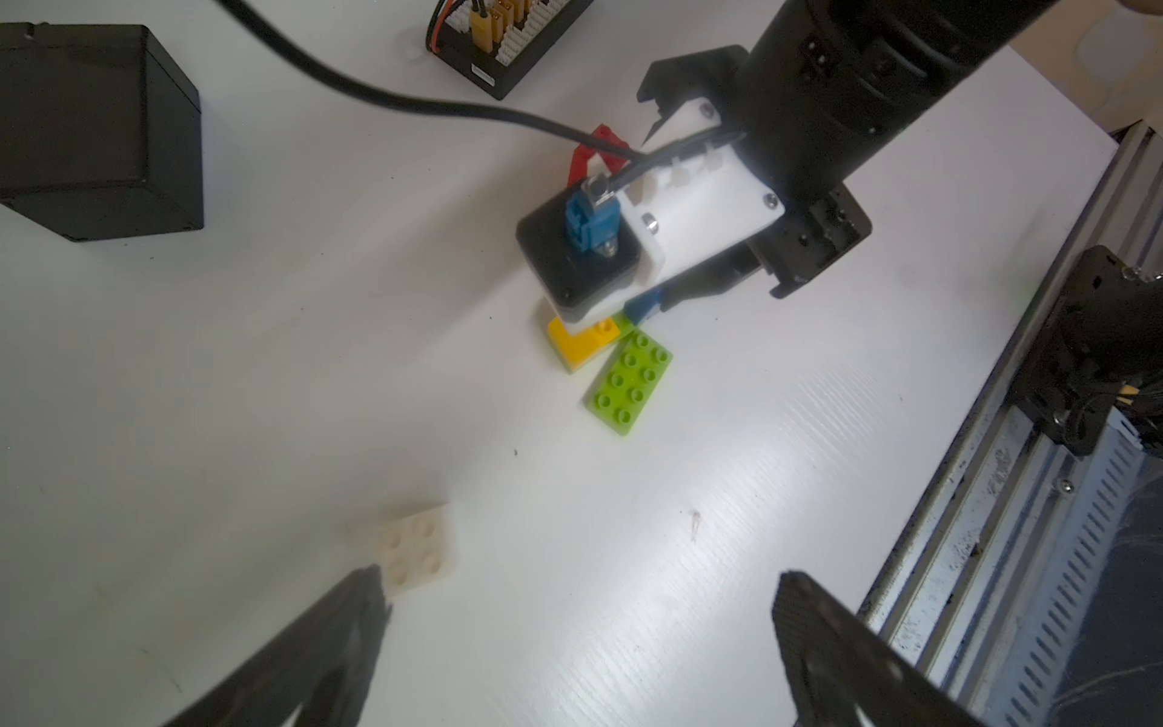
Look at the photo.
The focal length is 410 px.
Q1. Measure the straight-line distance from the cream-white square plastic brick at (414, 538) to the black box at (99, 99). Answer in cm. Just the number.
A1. 27.6

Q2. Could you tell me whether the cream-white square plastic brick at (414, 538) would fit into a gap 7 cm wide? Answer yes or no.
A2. Yes.

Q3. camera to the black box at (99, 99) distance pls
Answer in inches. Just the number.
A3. 8.5

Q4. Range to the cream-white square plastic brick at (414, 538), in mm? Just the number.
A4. 199

